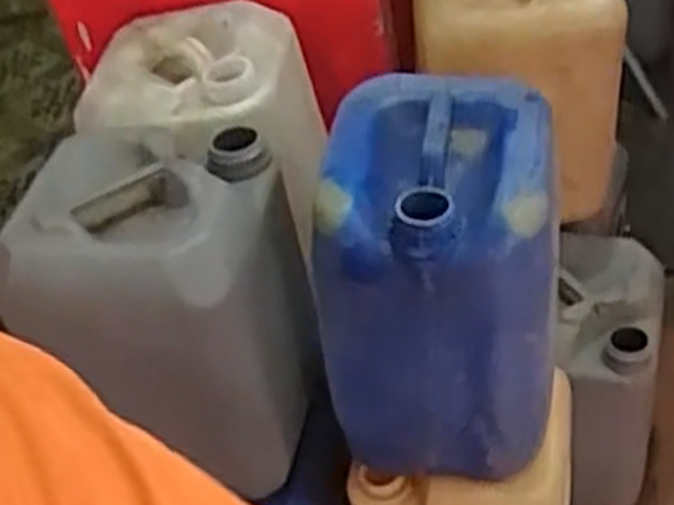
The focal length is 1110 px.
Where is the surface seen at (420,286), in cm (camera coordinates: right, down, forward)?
(8.4, 3.4, 110.3)

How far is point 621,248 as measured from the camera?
5.299ft

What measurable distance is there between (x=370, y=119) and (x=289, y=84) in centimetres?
30.8

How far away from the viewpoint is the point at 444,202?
3.513 feet

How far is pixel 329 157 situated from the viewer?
1235mm

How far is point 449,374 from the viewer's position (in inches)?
47.38

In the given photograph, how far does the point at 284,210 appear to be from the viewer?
1321mm

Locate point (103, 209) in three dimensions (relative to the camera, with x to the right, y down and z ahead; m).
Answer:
(-0.263, -0.049, 1.290)

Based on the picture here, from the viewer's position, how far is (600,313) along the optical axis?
1.52 metres

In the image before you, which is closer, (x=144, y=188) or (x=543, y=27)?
(x=144, y=188)

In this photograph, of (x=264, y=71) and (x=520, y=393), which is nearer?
(x=520, y=393)

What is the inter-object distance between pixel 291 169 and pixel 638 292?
0.52 metres

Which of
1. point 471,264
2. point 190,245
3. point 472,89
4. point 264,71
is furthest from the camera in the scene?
point 264,71

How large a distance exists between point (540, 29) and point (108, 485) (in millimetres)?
1298

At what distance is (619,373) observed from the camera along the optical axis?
4.661 feet

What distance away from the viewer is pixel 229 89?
142.4 cm

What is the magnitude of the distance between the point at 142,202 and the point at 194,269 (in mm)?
112

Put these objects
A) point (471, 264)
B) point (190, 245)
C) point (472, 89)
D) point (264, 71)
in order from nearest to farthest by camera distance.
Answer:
1. point (471, 264)
2. point (190, 245)
3. point (472, 89)
4. point (264, 71)

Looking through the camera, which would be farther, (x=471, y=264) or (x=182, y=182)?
(x=182, y=182)

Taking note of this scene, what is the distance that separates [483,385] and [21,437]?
97.7cm

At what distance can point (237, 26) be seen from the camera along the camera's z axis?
4.838ft

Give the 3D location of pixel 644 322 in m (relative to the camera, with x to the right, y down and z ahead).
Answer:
(0.427, 0.097, 1.506)

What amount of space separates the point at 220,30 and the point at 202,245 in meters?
0.39
